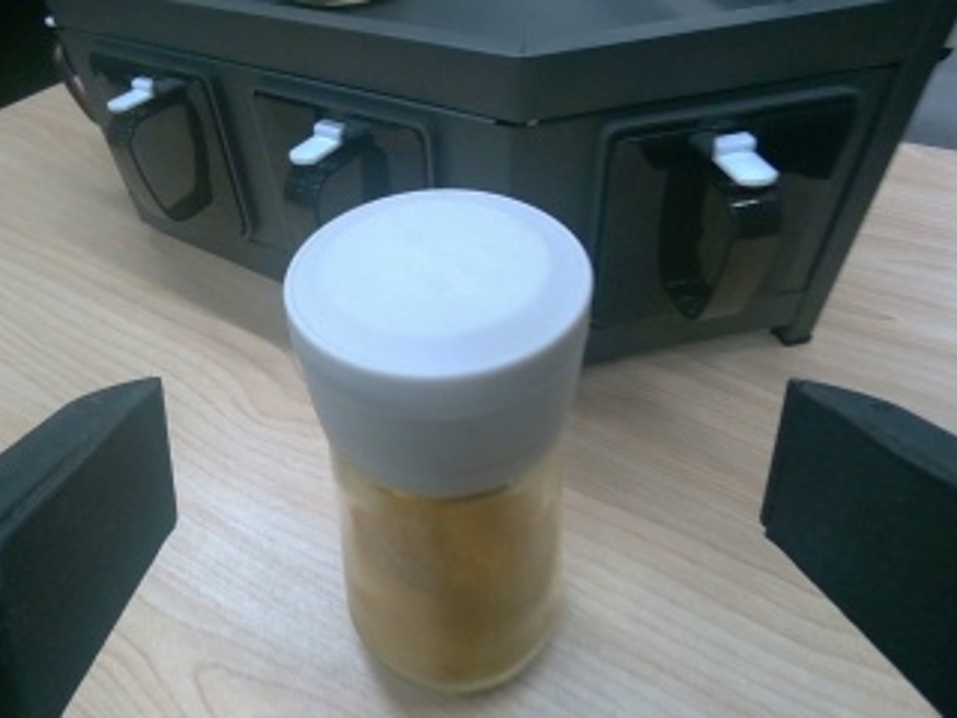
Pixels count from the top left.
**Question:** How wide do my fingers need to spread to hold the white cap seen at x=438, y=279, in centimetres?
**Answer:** 5.2

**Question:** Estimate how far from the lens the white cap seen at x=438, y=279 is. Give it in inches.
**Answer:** 4.9

